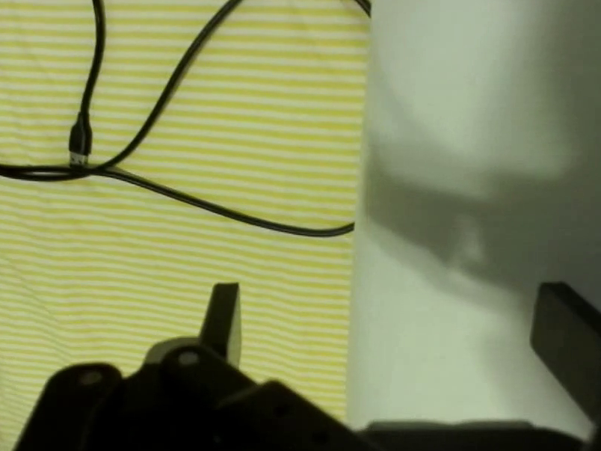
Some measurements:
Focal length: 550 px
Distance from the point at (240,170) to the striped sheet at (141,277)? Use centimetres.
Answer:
Approx. 12.3 cm
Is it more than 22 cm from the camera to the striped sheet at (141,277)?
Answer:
Yes
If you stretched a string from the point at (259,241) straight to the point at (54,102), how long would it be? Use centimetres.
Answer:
Approx. 17.6 cm
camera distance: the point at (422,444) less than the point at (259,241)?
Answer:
Yes
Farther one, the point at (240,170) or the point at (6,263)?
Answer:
The point at (6,263)
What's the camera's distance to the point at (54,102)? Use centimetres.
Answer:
Approx. 38.7 cm
